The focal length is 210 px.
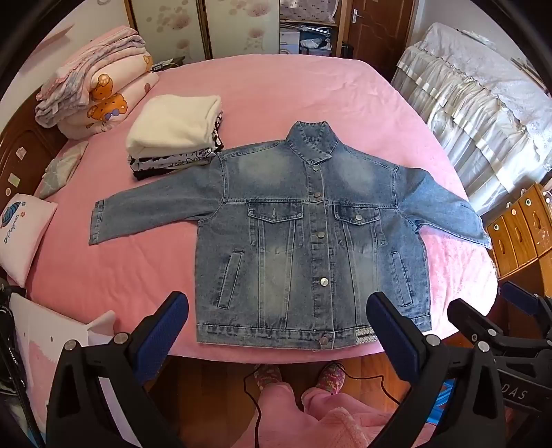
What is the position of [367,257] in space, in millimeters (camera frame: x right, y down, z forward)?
(203, 54, 434)

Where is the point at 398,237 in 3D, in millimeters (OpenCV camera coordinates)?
(294, 11, 449)

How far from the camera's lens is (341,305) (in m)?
0.395

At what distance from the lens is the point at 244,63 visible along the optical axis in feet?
3.341

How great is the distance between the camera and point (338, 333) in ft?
1.200

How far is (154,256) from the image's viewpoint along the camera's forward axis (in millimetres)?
445

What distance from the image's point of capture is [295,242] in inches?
17.99

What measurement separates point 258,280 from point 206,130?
0.414m

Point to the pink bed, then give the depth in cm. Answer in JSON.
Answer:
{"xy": [276, 97], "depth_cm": 76.8}

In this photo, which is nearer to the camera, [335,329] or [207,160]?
[335,329]

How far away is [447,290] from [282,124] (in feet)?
2.343

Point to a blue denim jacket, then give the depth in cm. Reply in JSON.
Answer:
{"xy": [293, 234], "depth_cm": 46.5}

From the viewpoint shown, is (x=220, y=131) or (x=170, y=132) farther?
(x=220, y=131)

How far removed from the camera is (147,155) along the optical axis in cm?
50.3

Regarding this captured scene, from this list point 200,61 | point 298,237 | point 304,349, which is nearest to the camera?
point 304,349

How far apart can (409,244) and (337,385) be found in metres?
0.628

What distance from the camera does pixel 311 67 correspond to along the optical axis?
979mm

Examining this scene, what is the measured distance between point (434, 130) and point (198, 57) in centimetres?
219.9

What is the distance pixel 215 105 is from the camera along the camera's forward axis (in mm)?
577
